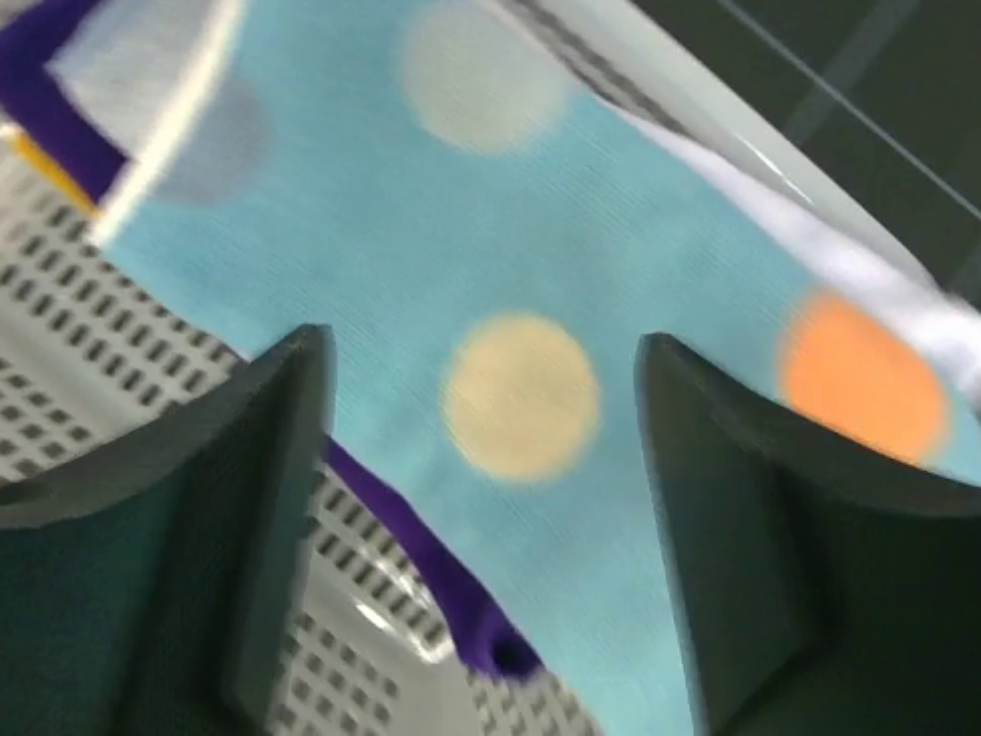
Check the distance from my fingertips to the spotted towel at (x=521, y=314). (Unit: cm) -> The separation between the fingertips and the spotted towel at (x=521, y=314) measures 6.6 cm.
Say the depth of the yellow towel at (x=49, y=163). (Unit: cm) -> Measured from the camera, the yellow towel at (x=49, y=163) is 28.8 cm away.
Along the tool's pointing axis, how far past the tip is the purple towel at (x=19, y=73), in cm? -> The approach-axis offset between the TCP and the purple towel at (x=19, y=73) is 13.0 cm.
